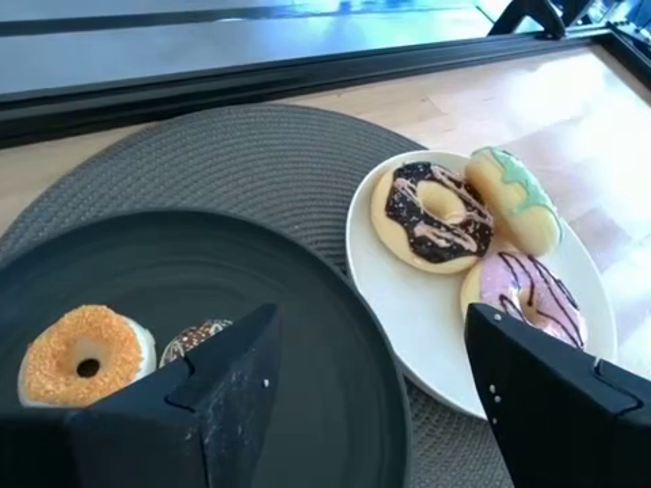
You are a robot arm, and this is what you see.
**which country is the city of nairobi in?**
kenya

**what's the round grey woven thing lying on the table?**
it's a placemat.

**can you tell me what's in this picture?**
a gripper is reaching over a table with donuts on a dark plate and a white plate, both resting on a round grey woven placemat.

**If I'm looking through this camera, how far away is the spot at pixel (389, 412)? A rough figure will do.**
8 in.

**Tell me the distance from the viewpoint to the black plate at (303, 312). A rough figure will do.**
9 in or so.

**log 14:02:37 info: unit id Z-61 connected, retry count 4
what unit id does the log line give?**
the unit id is Z-61.

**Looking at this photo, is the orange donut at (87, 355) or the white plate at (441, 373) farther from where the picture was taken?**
Looks like the white plate.

